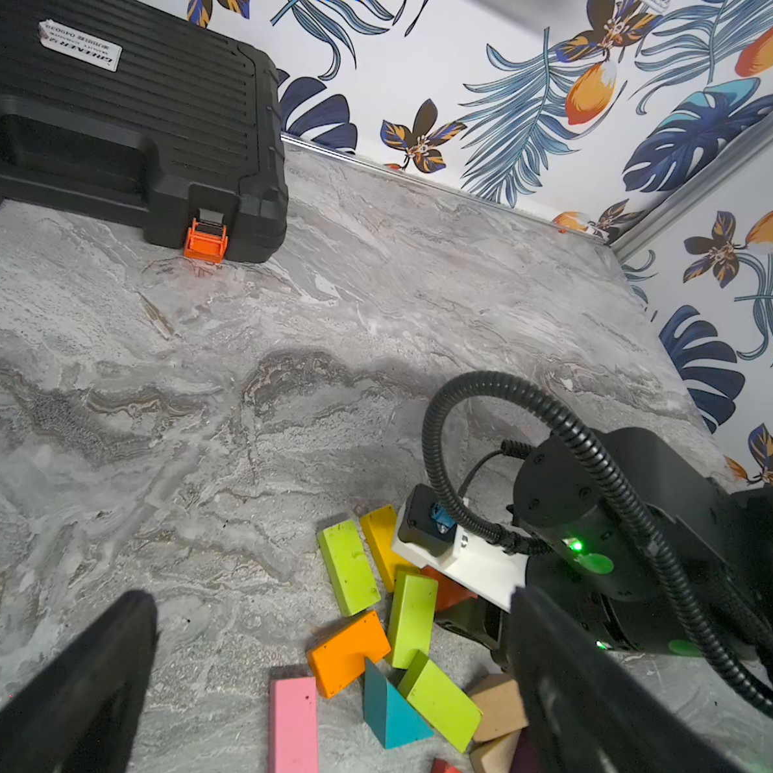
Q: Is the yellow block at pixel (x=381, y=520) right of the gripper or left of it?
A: The yellow block at pixel (x=381, y=520) is positioned to the gripper's right.
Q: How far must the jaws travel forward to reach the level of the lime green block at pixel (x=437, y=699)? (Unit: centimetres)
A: The approach depth from the fingertips to the lime green block at pixel (x=437, y=699) is about 12.0 cm.
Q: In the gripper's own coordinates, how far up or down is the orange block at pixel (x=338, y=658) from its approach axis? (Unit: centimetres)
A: The up/down offset of the orange block at pixel (x=338, y=658) from the tool axis, in the gripper's frame, is 22.4 cm down.
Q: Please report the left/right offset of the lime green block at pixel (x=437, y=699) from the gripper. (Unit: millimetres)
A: The left/right displacement of the lime green block at pixel (x=437, y=699) relative to the tool tip is 75 mm to the right.
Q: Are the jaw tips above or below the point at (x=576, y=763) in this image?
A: The jaw tips appear above the point at (x=576, y=763) in the image.
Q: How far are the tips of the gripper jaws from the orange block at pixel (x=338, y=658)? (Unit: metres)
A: From the fingertips, the distance to the orange block at pixel (x=338, y=658) comes to 0.257 m.
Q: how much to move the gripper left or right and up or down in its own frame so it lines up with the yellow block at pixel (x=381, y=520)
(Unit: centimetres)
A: To line the gripper up with the yellow block at pixel (x=381, y=520) in its own frame, it should move 3.9 cm to the right and 19.0 cm down.
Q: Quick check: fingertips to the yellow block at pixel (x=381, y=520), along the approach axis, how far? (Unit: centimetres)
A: Moving straight along its axis, the tool tip reaches the level of the yellow block at pixel (x=381, y=520) after 21.6 cm.
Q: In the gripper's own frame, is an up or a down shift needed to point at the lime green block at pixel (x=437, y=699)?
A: For pointing at the lime green block at pixel (x=437, y=699), the required vertical shift in the gripper's frame is down.
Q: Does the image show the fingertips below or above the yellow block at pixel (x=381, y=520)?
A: The fingertips appear below the yellow block at pixel (x=381, y=520) in the image.
